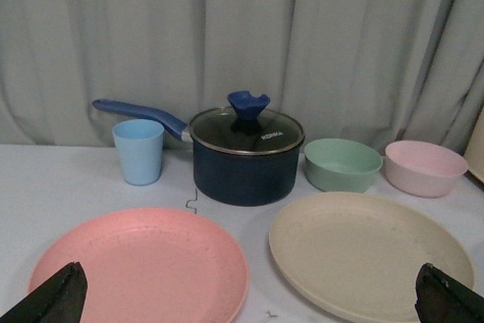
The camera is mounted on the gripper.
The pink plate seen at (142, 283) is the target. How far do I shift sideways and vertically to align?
Slide 78 millimetres left and 250 millimetres down.
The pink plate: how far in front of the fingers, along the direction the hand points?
About 252 millimetres.
